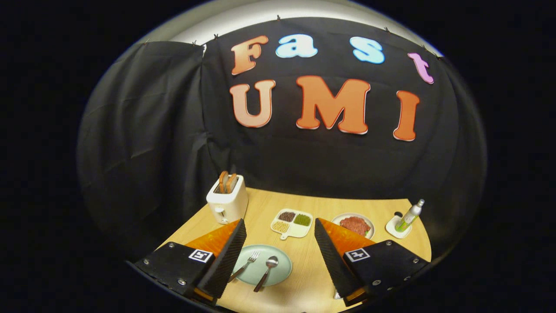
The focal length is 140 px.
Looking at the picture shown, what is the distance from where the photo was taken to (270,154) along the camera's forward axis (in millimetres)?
863

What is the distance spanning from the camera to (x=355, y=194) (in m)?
0.760

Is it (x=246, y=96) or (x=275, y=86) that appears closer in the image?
(x=275, y=86)

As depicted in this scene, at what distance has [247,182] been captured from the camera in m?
1.064

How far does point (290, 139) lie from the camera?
0.770 meters

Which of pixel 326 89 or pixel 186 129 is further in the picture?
pixel 186 129

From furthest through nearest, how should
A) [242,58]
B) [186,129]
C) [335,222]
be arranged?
1. [186,129]
2. [242,58]
3. [335,222]

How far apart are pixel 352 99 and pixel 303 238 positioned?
0.729 m

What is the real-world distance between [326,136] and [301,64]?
45.7 centimetres

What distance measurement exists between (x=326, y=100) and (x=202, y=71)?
2.995ft

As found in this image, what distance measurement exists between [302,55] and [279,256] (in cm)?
101.4

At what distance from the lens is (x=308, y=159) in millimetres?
780

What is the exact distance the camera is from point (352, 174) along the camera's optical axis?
2.350 ft

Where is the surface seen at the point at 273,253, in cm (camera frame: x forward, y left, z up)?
(40.4, 2.8, -36.8)

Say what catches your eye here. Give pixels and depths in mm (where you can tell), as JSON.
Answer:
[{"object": "green spray bottle", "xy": [408, 215]}, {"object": "wooden table", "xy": [310, 278]}, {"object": "metal fork", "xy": [250, 260], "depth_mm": 370}, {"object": "white toaster", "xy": [227, 201], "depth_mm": 488}, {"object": "pale green plate", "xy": [281, 262], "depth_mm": 362}]

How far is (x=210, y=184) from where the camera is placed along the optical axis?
1.025m

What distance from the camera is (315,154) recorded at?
0.750m

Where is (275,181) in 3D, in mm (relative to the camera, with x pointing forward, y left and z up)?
(943, 39, -152)
